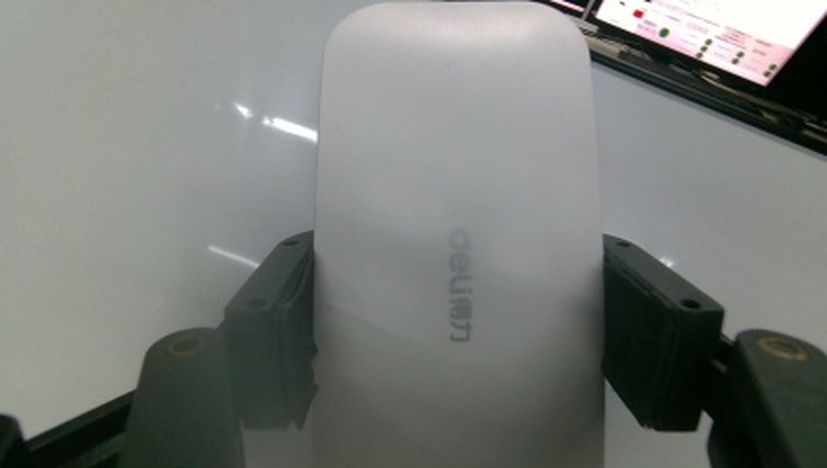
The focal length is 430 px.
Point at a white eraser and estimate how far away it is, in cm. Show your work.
Position in the image: (461, 238)
Edges: (316, 234), (599, 234)
Apparent size = 599 - 316 = 283 px
Actual size ≈ 5.9 cm
Depth = focal length * actual size / apparent size = 430 * 5.9 / 283 = 9.0 cm
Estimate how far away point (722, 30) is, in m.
1.25
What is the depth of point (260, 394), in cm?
7.2
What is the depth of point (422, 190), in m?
0.09
